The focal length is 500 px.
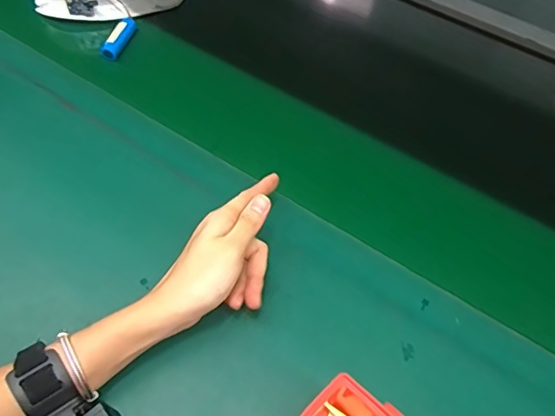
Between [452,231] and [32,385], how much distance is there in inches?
26.45

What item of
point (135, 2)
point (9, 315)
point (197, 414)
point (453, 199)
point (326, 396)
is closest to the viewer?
point (326, 396)

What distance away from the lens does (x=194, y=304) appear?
14.86 inches

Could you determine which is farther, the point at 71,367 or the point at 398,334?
the point at 398,334

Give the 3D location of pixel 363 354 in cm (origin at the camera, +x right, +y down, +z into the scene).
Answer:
(7.3, 12.4, 42.7)

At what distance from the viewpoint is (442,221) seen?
2.717 feet

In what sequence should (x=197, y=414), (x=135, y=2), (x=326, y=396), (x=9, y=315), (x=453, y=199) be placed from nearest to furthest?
(x=326, y=396)
(x=197, y=414)
(x=9, y=315)
(x=135, y=2)
(x=453, y=199)

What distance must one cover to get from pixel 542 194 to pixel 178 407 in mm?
2685

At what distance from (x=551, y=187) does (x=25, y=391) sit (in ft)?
8.96

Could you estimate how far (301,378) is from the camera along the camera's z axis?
409mm

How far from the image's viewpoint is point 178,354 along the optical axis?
412mm

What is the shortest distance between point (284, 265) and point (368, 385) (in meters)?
0.13

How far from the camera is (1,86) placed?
0.58 metres

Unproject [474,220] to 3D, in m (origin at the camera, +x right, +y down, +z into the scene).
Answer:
(0.315, 0.021, 0.813)

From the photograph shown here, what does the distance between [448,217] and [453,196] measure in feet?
0.12

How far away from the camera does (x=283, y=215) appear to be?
1.612 feet

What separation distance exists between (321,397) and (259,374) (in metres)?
0.08

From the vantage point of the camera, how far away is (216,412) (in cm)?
39.1

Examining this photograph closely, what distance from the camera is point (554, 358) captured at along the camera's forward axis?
1.460 feet

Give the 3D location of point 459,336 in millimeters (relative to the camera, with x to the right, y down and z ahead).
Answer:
(157, 112, 439)

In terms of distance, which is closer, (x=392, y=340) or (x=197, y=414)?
(x=197, y=414)

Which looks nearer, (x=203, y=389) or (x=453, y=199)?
(x=203, y=389)

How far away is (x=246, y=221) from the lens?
1.339 feet
